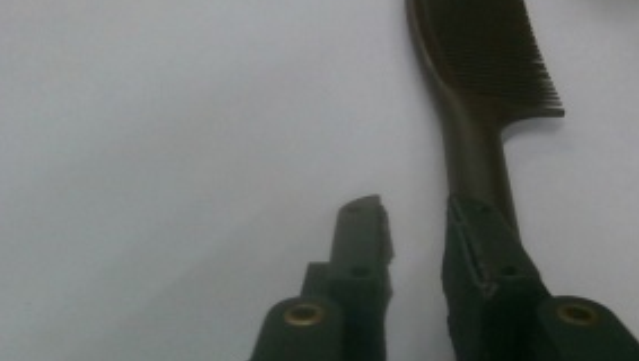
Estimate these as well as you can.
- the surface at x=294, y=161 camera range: 167 mm
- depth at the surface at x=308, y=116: 177 mm
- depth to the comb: 175 mm
